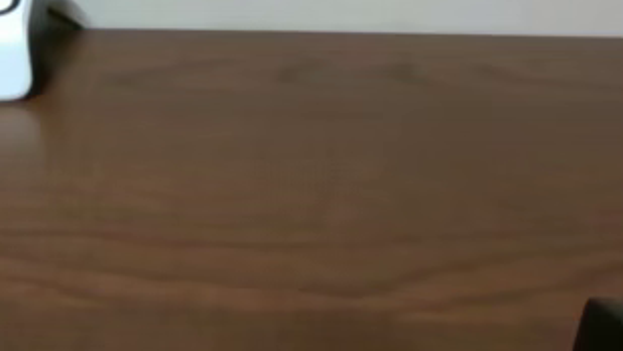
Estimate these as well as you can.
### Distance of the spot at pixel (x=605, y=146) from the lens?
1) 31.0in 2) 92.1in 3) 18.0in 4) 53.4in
3)

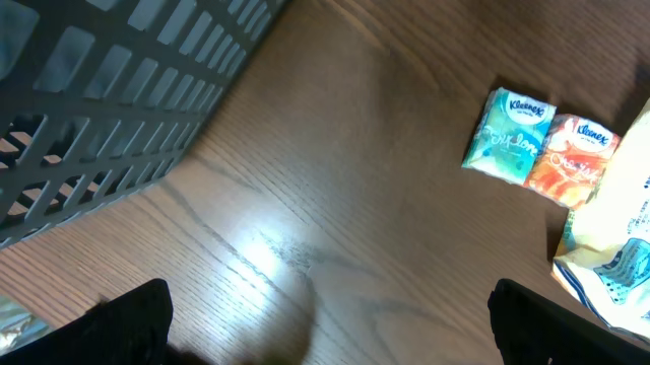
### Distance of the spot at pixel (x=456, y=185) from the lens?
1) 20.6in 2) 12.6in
2)

